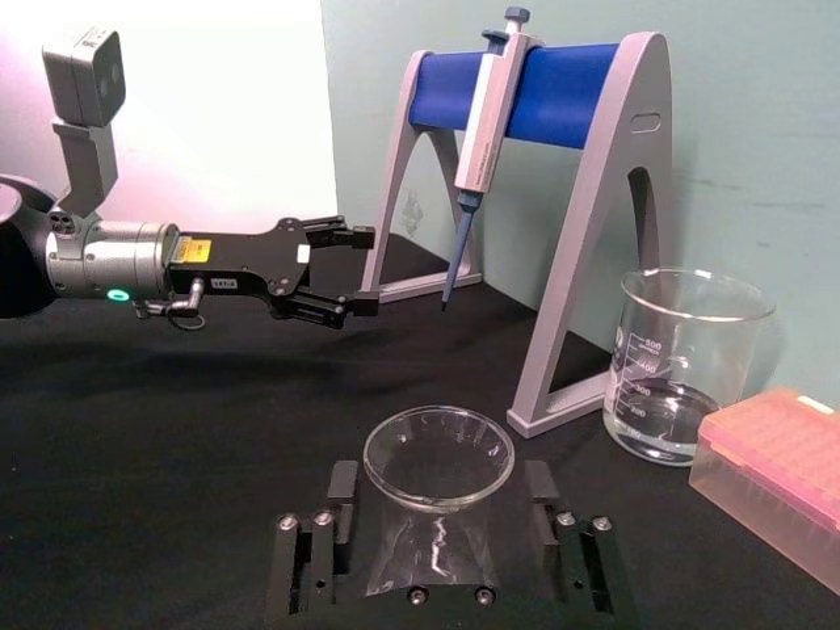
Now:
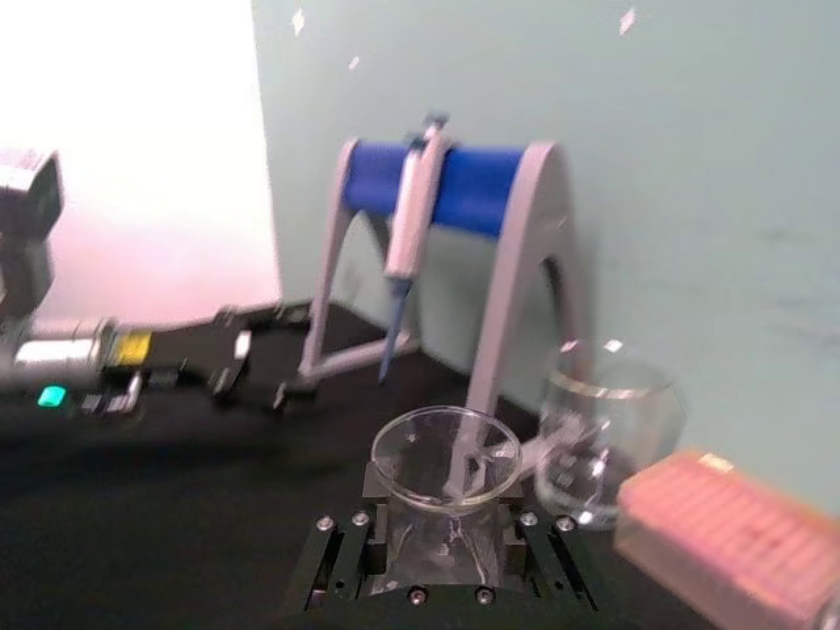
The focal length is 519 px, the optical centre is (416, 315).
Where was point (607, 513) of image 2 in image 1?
[682, 451]
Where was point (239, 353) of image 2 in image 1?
[300, 260]
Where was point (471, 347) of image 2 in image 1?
[539, 276]
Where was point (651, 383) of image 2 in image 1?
[744, 313]
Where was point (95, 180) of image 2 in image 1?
[161, 104]
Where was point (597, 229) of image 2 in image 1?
[694, 143]
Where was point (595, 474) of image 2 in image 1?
[670, 410]
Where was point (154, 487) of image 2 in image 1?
[216, 396]
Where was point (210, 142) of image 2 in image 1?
[273, 65]
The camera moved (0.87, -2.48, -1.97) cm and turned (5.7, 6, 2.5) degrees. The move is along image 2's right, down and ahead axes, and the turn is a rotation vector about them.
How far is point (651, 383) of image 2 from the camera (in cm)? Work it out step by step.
In image 1: (744, 313)
Lens distortion: small
Without the rotation = (744, 313) rotated by (-5.7, -6, -2.5) degrees = (674, 351)
Disparity in y = 351 - 383 = -32 px
Pixels from centre = 351 - 315 = 36 px
Depth = (focal length * move down - pixels from centre * move ahead) / disparity = (519 * (-2.48) - 36 * (-1.97)) / (-32) = (-1287.12 - (-70.92)) / (-32) = -1216.2 / (-32) = 38.0 cm
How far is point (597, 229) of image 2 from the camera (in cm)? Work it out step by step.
In image 1: (694, 143)
Lens distortion: small
Without the rotation = (694, 143) rotated by (-5.7, -6, -2.5) degrees = (615, 195)
Disparity in y = 195 - 229 = -34 px
Pixels from centre = 195 - 315 = -120 px
Depth = (focal length * move down - pixels from centre * move ahead) / disparity = (519 * (-2.48) - (-120) * (-1.97)) / (-34) = (-1287.12 - 236.4) / (-34) = -1523.52 / (-34) = 44.8 cm
